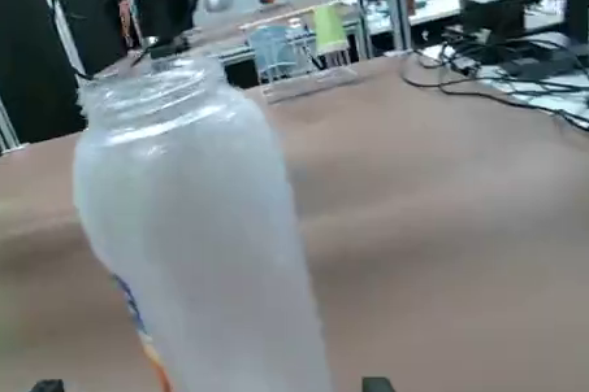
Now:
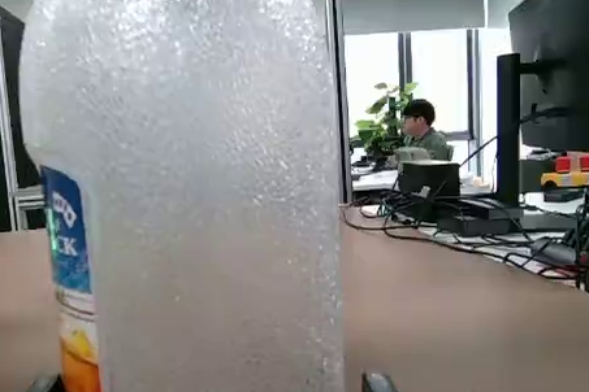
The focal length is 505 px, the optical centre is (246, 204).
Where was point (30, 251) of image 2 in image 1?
hidden
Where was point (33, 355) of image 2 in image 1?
hidden
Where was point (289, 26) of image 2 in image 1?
[250, 169]
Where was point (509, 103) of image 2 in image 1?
out of view
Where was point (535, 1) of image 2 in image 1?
out of view
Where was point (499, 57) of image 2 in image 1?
out of view
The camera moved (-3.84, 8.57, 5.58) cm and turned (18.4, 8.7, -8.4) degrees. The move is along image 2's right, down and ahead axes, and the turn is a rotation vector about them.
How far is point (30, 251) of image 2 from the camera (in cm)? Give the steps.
Match in image 1: hidden, so can't triangulate
Depth ≈ 98.8 cm
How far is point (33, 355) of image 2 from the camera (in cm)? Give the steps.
Match in image 1: hidden, so can't triangulate
Depth ≈ 45.7 cm
